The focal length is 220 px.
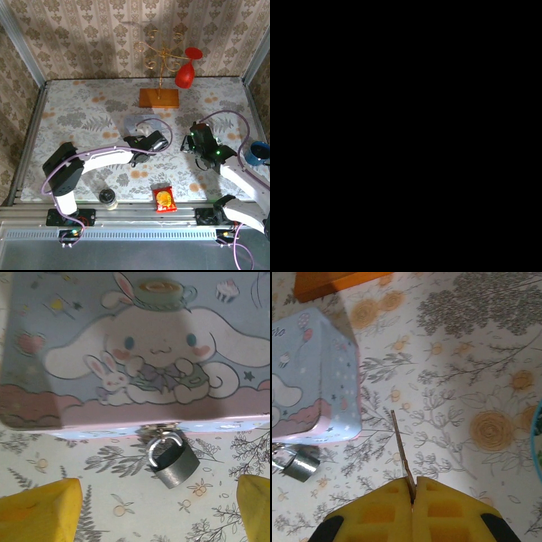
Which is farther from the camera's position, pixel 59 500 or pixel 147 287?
pixel 147 287

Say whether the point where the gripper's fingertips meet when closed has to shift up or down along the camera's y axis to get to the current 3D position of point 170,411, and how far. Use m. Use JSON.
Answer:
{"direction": "up", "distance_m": 0.032}

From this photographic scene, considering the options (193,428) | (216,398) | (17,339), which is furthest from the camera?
(193,428)

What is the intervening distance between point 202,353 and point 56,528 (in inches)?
4.08

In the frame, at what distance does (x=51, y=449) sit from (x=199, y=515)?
130 millimetres

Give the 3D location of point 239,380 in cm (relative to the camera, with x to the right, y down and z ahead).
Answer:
(5.6, -1.4, 11.1)

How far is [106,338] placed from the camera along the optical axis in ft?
0.410

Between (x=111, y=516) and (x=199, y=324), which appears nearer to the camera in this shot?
(x=199, y=324)

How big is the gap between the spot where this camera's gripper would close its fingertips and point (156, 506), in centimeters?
8.7

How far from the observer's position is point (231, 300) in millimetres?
123

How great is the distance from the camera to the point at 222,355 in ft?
0.380

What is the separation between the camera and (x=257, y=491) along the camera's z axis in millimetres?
72

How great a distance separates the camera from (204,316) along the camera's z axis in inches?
4.82

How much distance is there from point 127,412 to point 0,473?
0.139 metres

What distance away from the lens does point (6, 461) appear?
0.190 meters

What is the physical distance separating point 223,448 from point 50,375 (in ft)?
0.453

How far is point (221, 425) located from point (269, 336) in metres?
0.061

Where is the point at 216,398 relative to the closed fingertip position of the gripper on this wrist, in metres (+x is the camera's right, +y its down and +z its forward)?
(0.032, -0.039, 0.017)

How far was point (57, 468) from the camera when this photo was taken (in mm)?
184

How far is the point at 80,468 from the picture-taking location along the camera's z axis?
7.17 inches

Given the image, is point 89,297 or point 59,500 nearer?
point 59,500

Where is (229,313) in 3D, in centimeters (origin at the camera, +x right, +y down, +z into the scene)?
(5.5, -5.4, 12.1)

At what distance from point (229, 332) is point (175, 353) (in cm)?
3.3

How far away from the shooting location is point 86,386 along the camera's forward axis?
0.119 m

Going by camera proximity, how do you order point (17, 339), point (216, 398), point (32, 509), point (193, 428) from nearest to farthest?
point (32, 509), point (216, 398), point (17, 339), point (193, 428)

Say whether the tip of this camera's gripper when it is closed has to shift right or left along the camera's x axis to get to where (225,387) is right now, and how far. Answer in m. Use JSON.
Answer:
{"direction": "right", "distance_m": 0.037}

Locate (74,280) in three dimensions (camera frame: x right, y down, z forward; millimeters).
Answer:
(-37, -77, 137)
